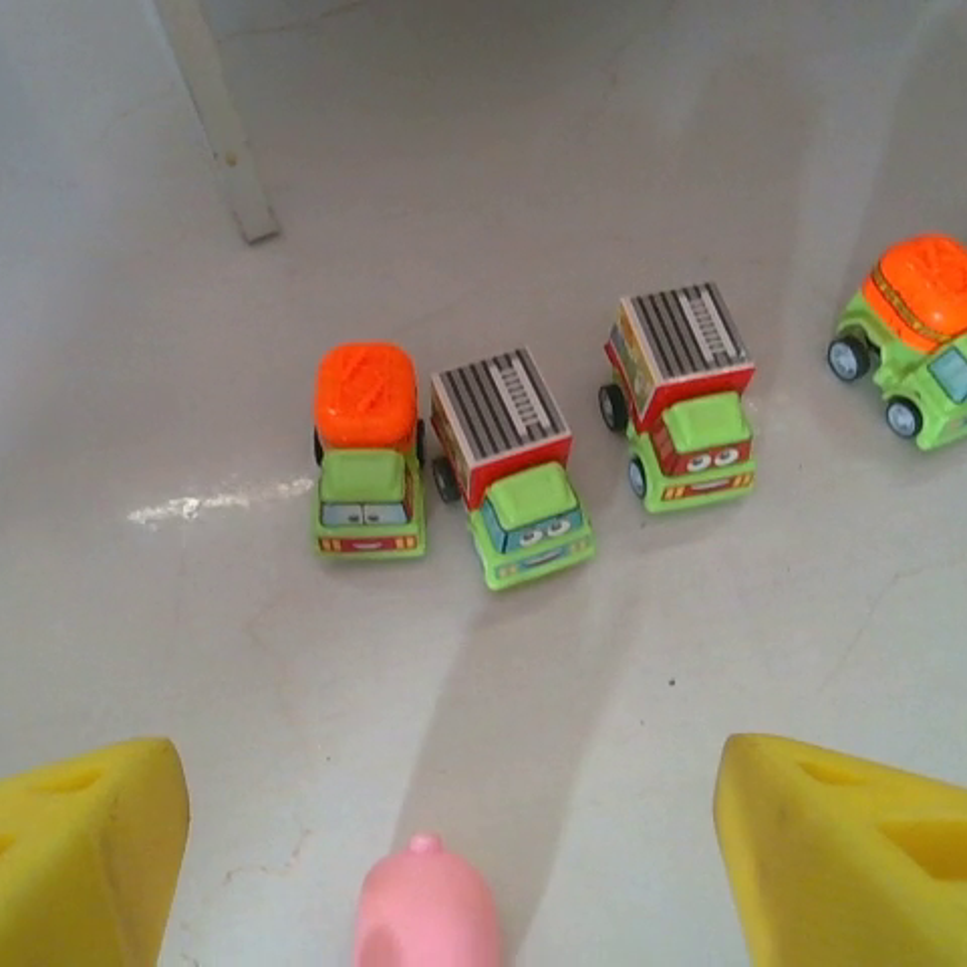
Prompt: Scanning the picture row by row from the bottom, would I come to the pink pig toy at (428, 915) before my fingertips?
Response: Yes.

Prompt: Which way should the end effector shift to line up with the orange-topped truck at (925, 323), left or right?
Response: Right, judging by the image.

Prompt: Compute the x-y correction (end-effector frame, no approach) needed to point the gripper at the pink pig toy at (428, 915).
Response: Approximately 0.3 centimeters to the left and 6.8 centimeters down.

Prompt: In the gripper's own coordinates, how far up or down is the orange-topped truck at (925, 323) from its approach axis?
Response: 2.2 centimeters up in the tool frame.

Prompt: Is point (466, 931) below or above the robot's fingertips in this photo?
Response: In the photo, point (466, 931) is below the robot's fingertips.

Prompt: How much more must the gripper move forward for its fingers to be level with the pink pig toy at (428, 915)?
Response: 3.0 centimeters from the fingertips.

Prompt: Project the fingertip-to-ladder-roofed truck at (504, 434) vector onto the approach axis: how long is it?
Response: Close to 10.3 centimeters.

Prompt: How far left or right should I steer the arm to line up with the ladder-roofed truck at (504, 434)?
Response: Should be 1.4 centimeters to the right.

